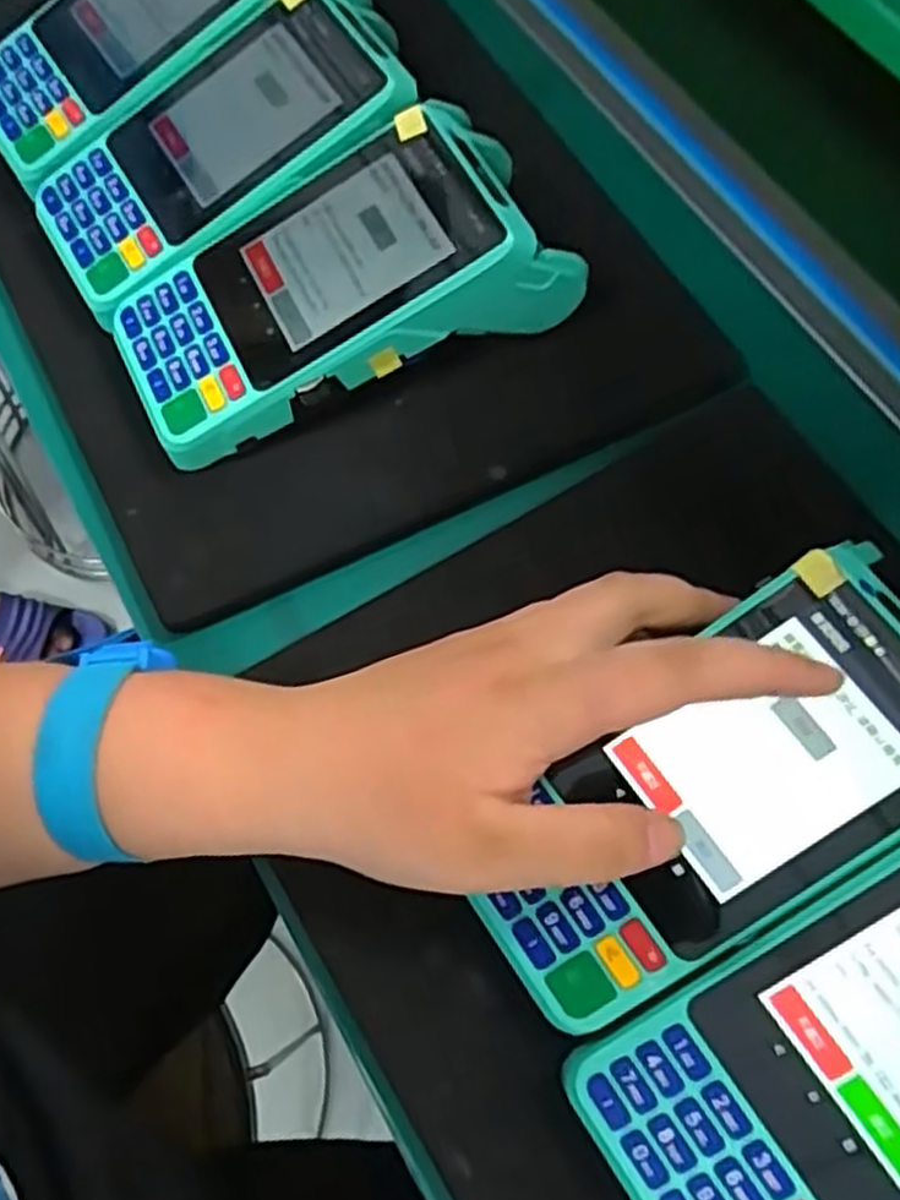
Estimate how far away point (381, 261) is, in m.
0.306
